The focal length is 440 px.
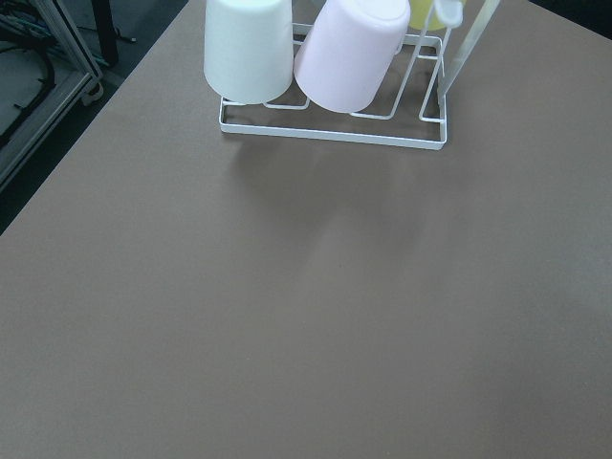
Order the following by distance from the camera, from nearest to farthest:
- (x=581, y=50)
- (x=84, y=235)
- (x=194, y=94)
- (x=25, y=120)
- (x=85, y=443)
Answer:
1. (x=85, y=443)
2. (x=84, y=235)
3. (x=194, y=94)
4. (x=581, y=50)
5. (x=25, y=120)

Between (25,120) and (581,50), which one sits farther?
(25,120)

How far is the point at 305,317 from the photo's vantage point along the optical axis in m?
0.394

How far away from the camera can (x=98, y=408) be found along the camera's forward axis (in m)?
0.359

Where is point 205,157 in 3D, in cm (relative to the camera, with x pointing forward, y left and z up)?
(43.4, 9.9, 7.3)

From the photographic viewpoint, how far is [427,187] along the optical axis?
1.452 feet

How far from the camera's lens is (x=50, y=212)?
404 millimetres

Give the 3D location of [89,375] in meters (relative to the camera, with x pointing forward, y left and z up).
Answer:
(0.366, 0.179, -0.118)

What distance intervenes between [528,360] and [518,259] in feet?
0.305

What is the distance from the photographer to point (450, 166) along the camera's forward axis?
0.452 m

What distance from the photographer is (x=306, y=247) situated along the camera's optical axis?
41.4 centimetres

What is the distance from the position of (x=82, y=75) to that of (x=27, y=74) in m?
0.149

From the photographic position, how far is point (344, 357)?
0.386 metres

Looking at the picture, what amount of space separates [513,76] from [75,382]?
529 millimetres

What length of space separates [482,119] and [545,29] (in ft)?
0.510

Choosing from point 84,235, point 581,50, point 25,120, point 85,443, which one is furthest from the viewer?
point 25,120

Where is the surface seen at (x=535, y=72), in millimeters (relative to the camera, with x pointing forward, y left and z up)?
(497, -257, 179)

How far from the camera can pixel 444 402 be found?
0.380 meters

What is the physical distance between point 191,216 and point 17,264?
15.4cm

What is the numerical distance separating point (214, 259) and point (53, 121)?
107.6 centimetres

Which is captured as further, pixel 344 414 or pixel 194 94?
pixel 194 94

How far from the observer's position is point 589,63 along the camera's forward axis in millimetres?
506
